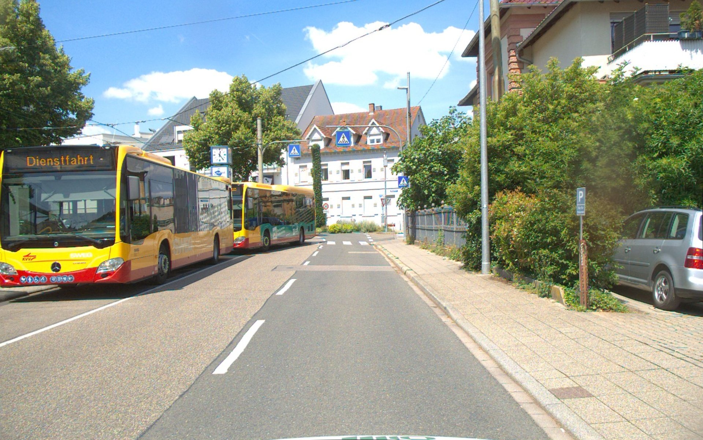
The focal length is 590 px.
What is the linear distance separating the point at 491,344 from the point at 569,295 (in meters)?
2.83

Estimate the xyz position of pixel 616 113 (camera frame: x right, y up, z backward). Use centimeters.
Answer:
(583, 221, -1327)

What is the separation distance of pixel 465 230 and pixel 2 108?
24013 millimetres

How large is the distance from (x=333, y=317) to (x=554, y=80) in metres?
8.01

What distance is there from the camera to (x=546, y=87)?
44.6 ft

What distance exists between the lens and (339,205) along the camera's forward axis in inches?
2553

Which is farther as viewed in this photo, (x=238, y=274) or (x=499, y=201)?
(x=238, y=274)

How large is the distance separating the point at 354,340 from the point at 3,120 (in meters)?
29.4

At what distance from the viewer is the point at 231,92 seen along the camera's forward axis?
44.4 m

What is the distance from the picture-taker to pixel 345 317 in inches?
362

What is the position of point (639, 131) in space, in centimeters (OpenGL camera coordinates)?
(633, 180, -1323)

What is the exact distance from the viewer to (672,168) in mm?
12335

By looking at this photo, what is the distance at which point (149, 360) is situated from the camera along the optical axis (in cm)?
657

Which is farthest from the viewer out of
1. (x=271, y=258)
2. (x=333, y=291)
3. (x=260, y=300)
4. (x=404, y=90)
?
(x=404, y=90)

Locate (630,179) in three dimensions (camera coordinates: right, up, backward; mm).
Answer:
(6171, 795, -13360)

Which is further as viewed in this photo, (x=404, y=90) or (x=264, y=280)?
(x=404, y=90)

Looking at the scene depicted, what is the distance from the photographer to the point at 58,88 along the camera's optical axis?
3054cm

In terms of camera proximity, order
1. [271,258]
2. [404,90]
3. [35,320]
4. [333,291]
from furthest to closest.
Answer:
[404,90] > [271,258] > [333,291] > [35,320]

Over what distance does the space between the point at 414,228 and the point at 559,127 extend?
15.6 metres

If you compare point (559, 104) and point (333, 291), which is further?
point (559, 104)

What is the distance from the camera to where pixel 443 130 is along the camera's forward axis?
1039 inches

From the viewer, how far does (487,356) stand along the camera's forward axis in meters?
6.65

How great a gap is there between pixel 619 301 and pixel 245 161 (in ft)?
124
